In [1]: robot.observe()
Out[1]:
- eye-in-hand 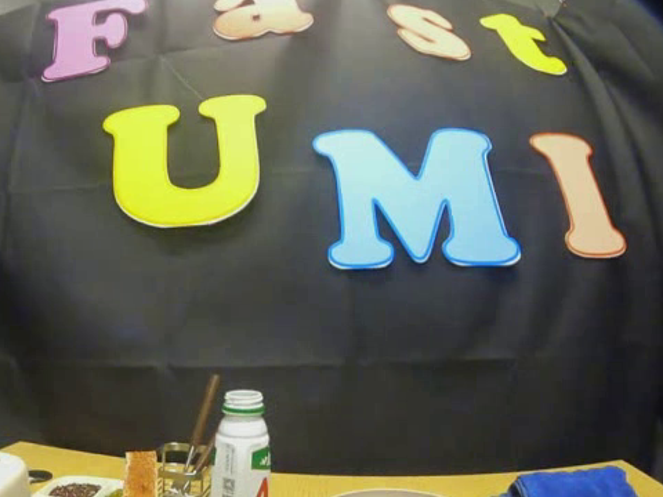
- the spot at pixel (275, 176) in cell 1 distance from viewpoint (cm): 80.0
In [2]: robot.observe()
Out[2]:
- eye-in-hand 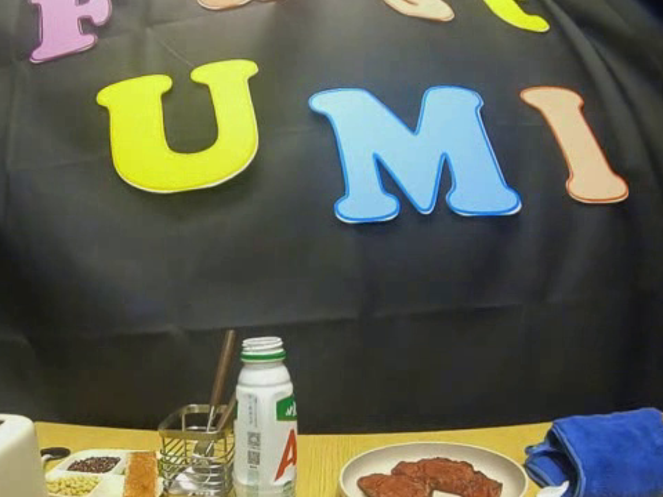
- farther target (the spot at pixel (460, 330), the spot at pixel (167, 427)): spot at pixel (460, 330)
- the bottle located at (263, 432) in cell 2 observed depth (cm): 35.4
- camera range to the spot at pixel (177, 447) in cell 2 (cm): 40.4
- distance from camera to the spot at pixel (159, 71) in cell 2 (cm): 79.7
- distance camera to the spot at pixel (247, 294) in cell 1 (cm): 73.9
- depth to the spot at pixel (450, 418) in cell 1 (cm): 72.5
